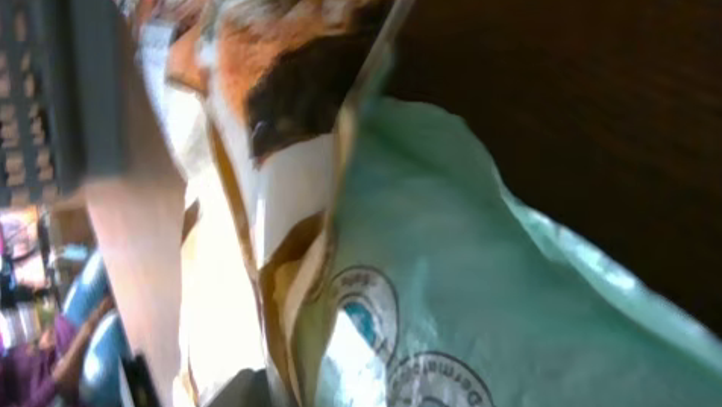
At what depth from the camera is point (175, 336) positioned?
12.67 inches

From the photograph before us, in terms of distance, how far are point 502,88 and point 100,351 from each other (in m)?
1.626

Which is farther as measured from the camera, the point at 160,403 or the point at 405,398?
the point at 160,403

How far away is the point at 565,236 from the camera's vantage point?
6.9 centimetres

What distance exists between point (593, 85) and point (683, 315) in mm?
33

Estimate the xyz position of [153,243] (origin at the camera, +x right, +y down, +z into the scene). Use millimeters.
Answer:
(-144, 28, 335)

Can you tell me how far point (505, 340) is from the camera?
0.207 ft

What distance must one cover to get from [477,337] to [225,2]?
8.2 centimetres

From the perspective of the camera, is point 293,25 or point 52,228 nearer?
point 293,25

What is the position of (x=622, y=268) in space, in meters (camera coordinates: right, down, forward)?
(0.037, 0.009, 0.071)

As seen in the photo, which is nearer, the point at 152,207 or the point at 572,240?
the point at 572,240

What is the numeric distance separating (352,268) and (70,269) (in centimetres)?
213.9

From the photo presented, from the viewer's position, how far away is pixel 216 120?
0.097 metres

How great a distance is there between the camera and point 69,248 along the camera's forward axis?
6.392 feet

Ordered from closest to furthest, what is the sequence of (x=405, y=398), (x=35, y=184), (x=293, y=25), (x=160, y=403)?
(x=405, y=398)
(x=293, y=25)
(x=35, y=184)
(x=160, y=403)

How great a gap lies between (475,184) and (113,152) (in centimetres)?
38.6

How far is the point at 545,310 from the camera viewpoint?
0.064 m

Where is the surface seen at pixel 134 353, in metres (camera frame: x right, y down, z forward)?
(-0.233, 0.154, 0.492)

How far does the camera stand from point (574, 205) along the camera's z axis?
0.076 meters

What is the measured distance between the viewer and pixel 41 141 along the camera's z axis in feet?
1.151

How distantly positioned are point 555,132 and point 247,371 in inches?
2.58

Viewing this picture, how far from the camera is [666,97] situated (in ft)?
0.209

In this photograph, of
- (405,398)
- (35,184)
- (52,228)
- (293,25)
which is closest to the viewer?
(405,398)
